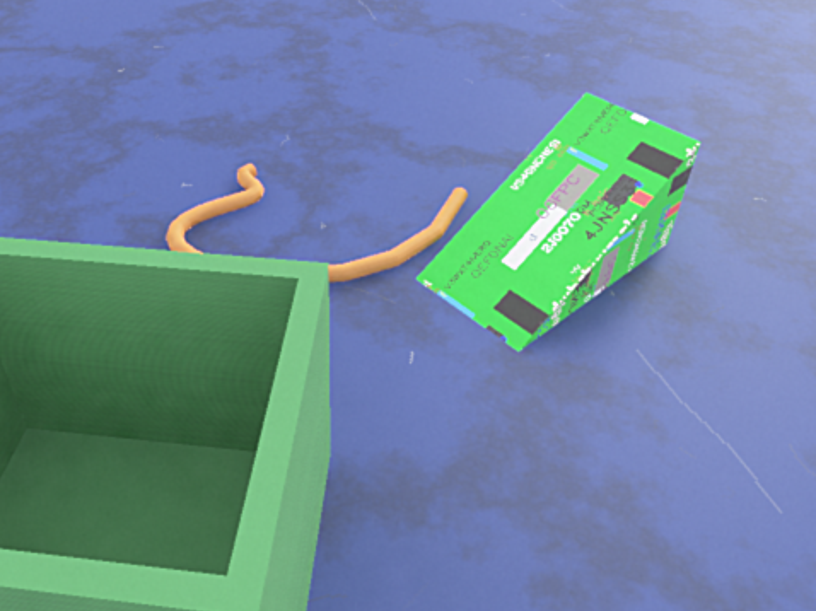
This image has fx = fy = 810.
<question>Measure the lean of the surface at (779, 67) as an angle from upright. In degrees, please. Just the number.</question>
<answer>90</answer>
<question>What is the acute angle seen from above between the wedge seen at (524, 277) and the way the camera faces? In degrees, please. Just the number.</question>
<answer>43</answer>
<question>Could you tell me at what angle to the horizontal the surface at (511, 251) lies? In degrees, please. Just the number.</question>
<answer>27</answer>
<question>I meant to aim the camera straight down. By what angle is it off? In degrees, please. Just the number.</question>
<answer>47</answer>
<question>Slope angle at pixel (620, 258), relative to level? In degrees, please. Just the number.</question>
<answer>90</answer>
